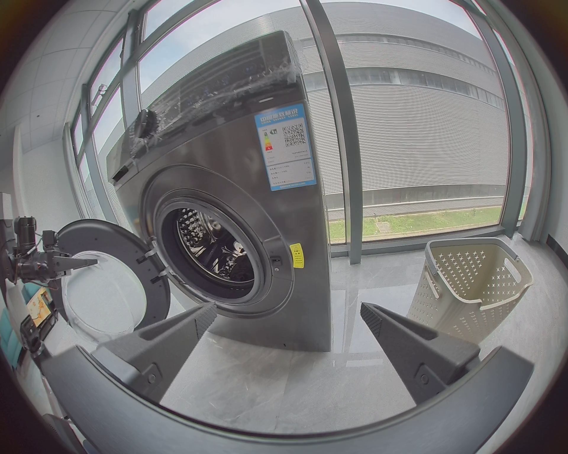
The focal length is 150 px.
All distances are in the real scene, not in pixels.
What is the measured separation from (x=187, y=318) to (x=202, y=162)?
0.772ft

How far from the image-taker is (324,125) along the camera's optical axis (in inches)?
26.78

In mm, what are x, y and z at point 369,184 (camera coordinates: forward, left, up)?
(758, -465, 233)

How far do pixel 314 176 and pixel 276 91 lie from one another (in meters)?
0.126

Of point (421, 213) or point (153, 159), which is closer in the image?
point (153, 159)

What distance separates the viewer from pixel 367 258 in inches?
34.49

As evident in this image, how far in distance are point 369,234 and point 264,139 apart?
0.928 m

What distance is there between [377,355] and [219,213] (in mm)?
678

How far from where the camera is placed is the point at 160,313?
0.383m

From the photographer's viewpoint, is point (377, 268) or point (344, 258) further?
point (344, 258)

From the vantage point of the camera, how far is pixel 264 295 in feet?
1.171

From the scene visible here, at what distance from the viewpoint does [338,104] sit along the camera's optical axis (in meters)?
0.531

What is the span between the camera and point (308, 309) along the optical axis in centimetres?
34.0

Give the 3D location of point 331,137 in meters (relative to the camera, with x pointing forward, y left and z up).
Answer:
(0.699, -0.237, 0.454)

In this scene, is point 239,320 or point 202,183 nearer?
point 202,183

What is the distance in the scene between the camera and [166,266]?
407 mm

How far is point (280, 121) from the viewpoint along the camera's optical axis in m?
0.177

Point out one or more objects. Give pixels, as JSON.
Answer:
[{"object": "open door", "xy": [106, 278]}]
